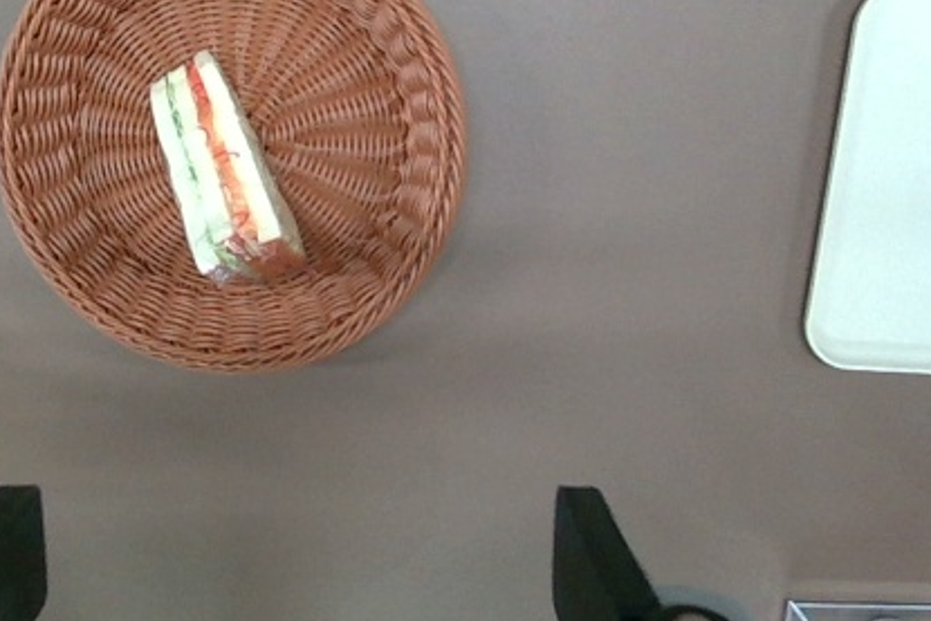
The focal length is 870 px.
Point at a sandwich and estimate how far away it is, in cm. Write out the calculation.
Pixel: (238, 223)
Endpoints: (176, 194), (261, 155)
Size in the image = √((261 - 176)² + (194 - 155)²) = 94 px
Actual size ≈ 5.5 cm
Depth = focal length · actual size / size in the image = 870 · 5.5 / 94 = 50.9 cm
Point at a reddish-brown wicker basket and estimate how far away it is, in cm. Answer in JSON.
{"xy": [324, 36], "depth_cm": 56.5}
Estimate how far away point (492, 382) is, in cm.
62.1
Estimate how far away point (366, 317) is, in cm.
55.9
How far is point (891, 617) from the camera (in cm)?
64.9
